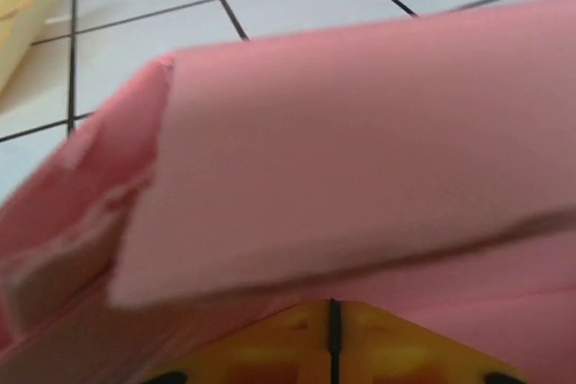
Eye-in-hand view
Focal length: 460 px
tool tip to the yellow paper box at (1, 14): 325 millimetres
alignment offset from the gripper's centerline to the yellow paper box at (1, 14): 219 millimetres to the left / 23 millimetres up
